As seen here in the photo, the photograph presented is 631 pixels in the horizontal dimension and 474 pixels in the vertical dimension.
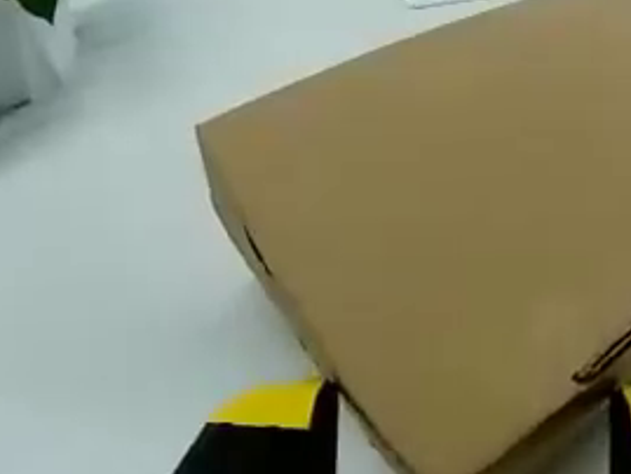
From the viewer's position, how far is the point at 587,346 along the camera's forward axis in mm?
93

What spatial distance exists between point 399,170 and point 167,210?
203mm

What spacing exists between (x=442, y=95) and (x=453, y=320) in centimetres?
8.6

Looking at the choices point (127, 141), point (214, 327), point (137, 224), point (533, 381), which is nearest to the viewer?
point (533, 381)

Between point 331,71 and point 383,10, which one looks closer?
point 331,71

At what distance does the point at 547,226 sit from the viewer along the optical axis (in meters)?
0.116

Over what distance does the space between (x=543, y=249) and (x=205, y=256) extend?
199mm

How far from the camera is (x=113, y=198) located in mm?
325

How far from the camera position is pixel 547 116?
0.142m

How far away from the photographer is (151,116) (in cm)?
38.8

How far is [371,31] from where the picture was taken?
16.07 inches

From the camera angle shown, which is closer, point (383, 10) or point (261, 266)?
point (261, 266)

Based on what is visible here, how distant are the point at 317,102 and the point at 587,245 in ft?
0.337

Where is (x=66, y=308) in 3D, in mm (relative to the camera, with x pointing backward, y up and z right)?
(-269, -46, -152)

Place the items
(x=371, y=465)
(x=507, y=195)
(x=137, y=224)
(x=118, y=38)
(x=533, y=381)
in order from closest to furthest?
(x=533, y=381), (x=507, y=195), (x=371, y=465), (x=137, y=224), (x=118, y=38)

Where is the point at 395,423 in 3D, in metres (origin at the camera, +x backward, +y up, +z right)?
(-0.096, -0.038, 0.014)

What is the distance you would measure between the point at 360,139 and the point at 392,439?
92mm

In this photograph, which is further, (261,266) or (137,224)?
(137,224)

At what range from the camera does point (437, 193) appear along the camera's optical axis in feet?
0.431

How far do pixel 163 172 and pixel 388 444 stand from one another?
0.277 metres

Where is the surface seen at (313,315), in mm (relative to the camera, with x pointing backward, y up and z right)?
(-118, -19, -1)

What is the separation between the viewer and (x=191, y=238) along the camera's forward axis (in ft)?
0.929

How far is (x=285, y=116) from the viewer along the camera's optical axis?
169 mm
